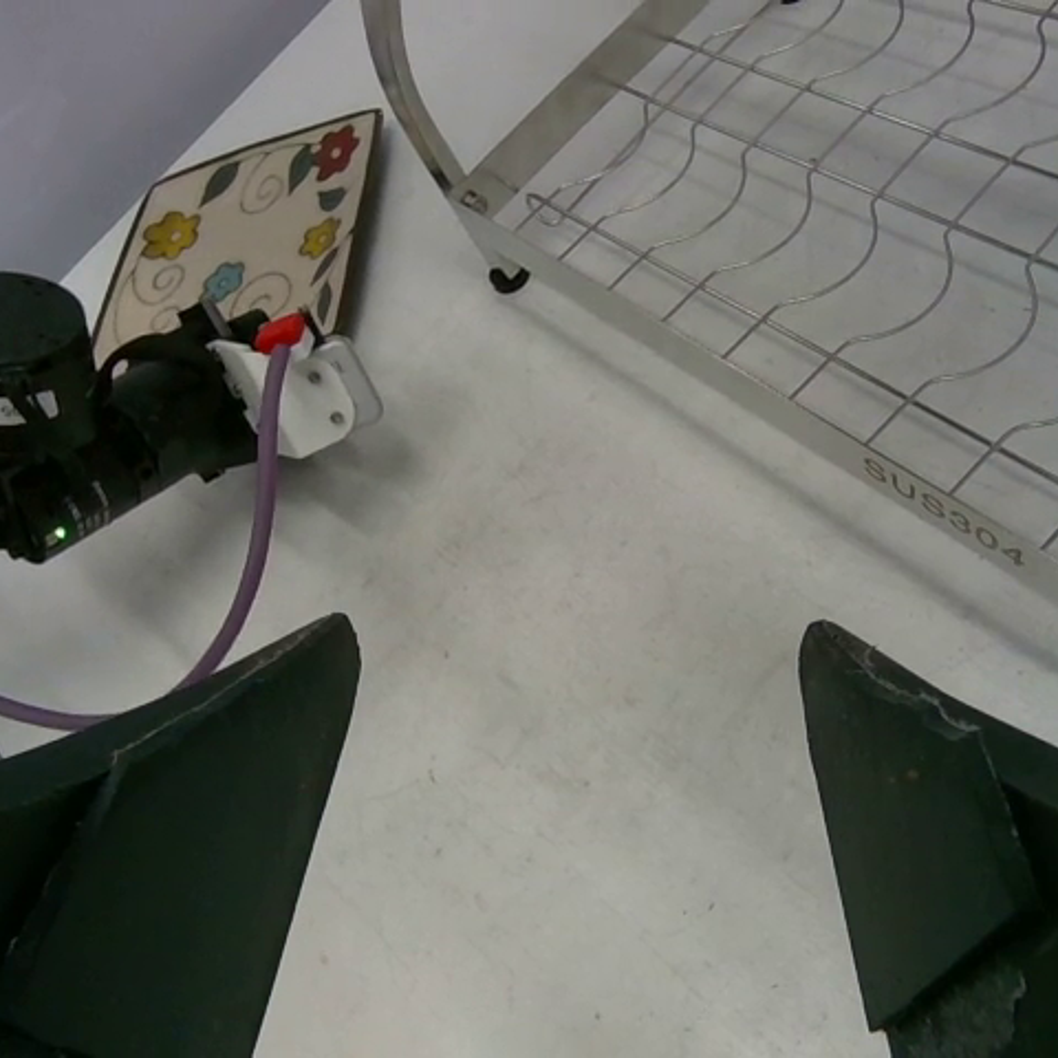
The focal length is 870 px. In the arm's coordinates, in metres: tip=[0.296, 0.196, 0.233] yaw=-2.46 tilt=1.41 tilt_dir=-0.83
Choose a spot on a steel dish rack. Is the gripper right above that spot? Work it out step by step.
Steel dish rack: at (992, 243)
Where the gripper would land: (777, 850)
Error right in the picture: about 0.128 m
Error up in the picture: about 0.267 m
Picture right, in the arm's axes = (cos(yaw), sin(yaw)) = (cos(-2.46), sin(-2.46)) = (-0.777, -0.630)
Picture up, in the arm's axes = (-sin(yaw), cos(yaw)) = (0.630, -0.777)
Move = error right * picture right + error up * picture up = 0.128 * (-0.777, -0.630) + 0.267 * (0.630, -0.777) = (0.069, -0.288) m
Target = tip + move = (0.296, 0.196) + (0.069, -0.288) = (0.365, -0.092) m
Length of the move = sqrt(0.069^2 + (-0.288)^2) = 0.296 m
Lined up (within 0.02 m)? 0.296 >= 0.02, so no
